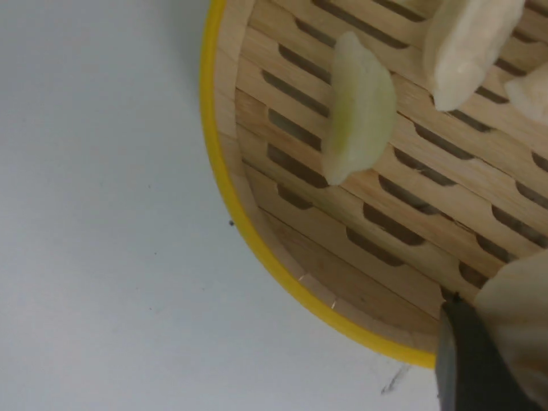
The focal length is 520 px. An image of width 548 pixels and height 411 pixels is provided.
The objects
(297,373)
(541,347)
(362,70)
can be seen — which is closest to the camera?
(541,347)

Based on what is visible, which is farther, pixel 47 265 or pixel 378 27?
pixel 47 265

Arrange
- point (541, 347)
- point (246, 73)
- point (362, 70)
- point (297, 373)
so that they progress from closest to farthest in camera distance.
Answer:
1. point (541, 347)
2. point (362, 70)
3. point (246, 73)
4. point (297, 373)

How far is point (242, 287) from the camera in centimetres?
27.5

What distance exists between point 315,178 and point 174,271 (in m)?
0.098

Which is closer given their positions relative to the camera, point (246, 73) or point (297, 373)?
point (246, 73)

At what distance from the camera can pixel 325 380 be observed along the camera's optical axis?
0.265 meters

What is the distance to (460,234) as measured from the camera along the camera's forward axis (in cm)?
22.3

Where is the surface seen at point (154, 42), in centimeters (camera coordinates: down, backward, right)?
(-8.8, -28.9, -6.4)

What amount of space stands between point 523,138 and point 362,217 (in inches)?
3.02

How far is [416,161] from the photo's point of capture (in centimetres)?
23.0

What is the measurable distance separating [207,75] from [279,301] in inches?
4.74

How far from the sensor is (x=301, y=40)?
0.241 m

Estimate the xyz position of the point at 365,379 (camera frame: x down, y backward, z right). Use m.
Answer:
(0.089, -0.260, 0.046)

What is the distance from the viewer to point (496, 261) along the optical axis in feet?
0.716

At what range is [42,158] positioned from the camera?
0.991ft

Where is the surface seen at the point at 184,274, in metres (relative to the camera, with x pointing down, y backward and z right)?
(0.037, -0.282, -0.048)

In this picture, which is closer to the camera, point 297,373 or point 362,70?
point 362,70

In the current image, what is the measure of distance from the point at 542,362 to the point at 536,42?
165 mm

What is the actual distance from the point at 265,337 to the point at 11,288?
14.9 cm

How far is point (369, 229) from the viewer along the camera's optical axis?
23.3cm

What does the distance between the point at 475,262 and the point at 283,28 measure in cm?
13.7

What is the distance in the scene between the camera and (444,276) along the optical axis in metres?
0.224
